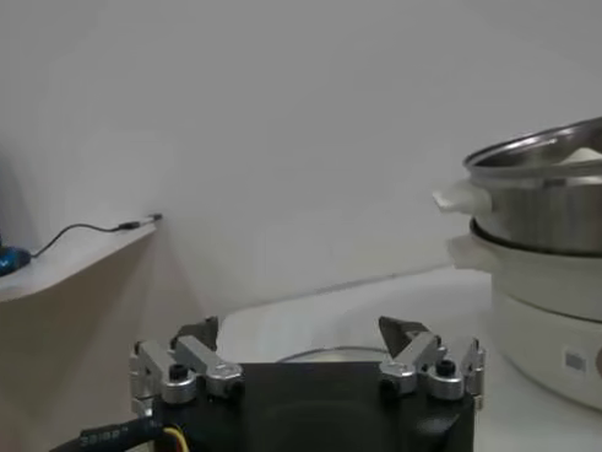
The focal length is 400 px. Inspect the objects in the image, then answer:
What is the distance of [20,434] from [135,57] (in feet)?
2.846

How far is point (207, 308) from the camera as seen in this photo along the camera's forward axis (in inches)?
31.23

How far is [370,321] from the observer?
24.30 inches

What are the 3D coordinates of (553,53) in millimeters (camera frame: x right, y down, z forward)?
(408, -279, 674)

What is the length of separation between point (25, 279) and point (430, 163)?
2.096ft

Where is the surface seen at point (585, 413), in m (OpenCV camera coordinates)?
(0.242, 0.159, 0.353)

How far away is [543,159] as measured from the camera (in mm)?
504

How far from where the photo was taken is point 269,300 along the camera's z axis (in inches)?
30.89

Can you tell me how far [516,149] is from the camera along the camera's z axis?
496 mm

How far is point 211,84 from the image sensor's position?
27.80 inches

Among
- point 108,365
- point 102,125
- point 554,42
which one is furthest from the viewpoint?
point 108,365

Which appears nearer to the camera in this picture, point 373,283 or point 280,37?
point 280,37

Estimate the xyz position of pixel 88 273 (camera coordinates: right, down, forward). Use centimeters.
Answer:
(-42.9, 9.5, 78.6)

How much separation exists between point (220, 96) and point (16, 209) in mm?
472

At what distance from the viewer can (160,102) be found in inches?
28.18

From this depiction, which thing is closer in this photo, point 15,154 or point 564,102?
point 564,102

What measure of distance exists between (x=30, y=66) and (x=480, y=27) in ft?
2.605

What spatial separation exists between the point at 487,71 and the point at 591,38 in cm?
16.0

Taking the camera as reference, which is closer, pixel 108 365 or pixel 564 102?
pixel 564 102

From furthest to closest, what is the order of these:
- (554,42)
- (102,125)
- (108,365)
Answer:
(108,365) → (102,125) → (554,42)

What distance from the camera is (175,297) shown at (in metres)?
0.791

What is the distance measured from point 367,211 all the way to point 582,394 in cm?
44.8

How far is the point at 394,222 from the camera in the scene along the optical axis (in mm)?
745
